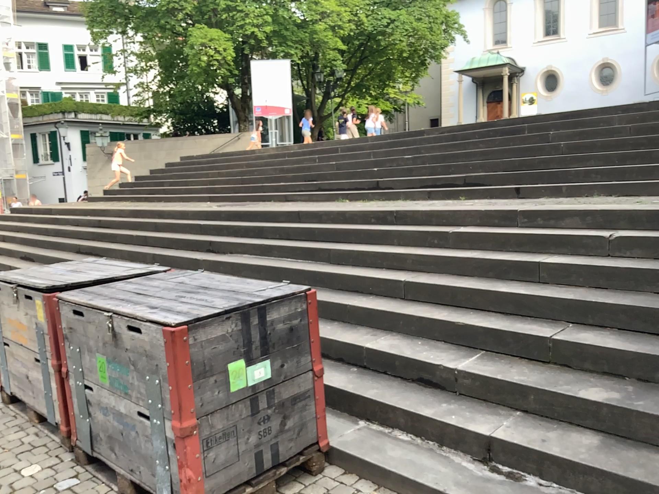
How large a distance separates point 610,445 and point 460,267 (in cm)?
198

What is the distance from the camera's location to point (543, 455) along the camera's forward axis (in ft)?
7.90

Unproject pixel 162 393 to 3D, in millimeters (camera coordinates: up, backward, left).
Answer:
(-641, -2412, 708)

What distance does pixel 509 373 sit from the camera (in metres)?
2.98

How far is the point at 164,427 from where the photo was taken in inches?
95.5

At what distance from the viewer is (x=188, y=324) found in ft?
7.40

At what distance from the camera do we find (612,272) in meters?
3.43

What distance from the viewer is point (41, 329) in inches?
138

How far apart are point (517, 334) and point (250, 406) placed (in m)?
1.72

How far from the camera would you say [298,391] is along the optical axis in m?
2.69

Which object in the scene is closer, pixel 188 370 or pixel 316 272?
pixel 188 370

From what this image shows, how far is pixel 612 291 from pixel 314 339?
1.87m

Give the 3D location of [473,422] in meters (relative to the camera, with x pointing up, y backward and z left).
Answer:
(-0.87, -2.73, -0.74)

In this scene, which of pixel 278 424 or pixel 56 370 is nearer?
pixel 278 424

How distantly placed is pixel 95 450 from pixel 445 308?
234 cm

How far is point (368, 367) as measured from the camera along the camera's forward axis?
3514mm

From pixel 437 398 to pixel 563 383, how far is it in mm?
649

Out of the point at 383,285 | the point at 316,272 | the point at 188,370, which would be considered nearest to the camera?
the point at 188,370

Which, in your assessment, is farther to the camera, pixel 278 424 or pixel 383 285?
pixel 383 285

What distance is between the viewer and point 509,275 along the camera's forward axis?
3.88 m

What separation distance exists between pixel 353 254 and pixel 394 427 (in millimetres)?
2214

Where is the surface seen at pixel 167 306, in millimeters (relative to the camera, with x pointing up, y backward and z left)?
(-263, -2453, 697)

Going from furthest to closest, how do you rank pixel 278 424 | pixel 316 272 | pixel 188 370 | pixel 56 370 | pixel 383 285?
pixel 316 272 → pixel 383 285 → pixel 56 370 → pixel 278 424 → pixel 188 370
